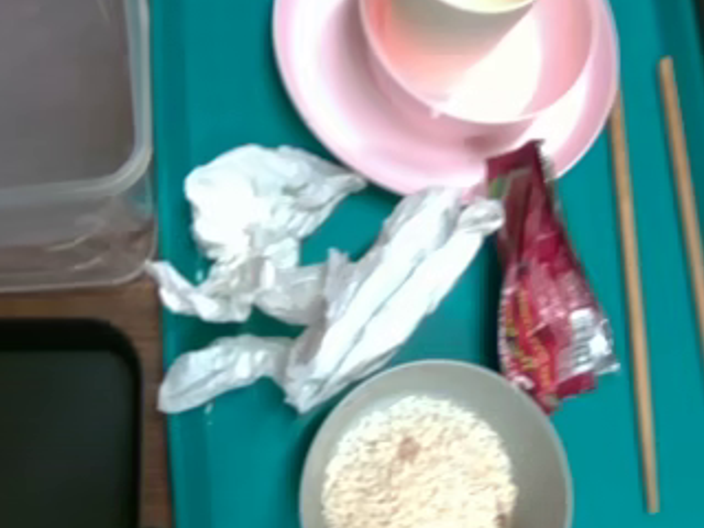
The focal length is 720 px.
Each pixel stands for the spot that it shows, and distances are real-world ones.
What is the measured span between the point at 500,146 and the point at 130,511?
25.1cm

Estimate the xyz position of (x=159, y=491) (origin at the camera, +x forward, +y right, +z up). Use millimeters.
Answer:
(332, -89, -106)

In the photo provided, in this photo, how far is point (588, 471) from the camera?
35.8 cm

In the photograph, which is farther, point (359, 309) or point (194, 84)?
point (194, 84)

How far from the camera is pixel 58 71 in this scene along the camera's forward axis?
0.370 meters

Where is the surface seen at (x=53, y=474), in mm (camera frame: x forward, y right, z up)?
(328, -136, -96)

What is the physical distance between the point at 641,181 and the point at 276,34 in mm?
215

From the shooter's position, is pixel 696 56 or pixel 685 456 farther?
pixel 696 56

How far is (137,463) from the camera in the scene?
332 millimetres

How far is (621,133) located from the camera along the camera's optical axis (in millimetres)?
400

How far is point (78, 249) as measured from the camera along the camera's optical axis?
0.329 m

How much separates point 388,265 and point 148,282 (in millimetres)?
121

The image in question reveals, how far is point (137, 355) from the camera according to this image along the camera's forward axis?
13.53 inches

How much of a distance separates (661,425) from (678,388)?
0.076ft

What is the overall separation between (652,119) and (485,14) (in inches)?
6.28

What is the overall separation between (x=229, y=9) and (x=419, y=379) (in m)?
0.219

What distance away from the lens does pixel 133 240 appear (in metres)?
0.352

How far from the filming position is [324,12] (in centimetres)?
38.9

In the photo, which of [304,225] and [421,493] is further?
[304,225]

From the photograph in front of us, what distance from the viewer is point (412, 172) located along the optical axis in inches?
14.27

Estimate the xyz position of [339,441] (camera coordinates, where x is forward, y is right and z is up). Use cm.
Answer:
(33.9, -0.6, -8.5)

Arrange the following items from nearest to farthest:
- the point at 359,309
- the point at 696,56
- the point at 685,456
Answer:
the point at 359,309
the point at 685,456
the point at 696,56

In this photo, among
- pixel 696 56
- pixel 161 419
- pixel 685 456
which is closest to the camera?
pixel 161 419
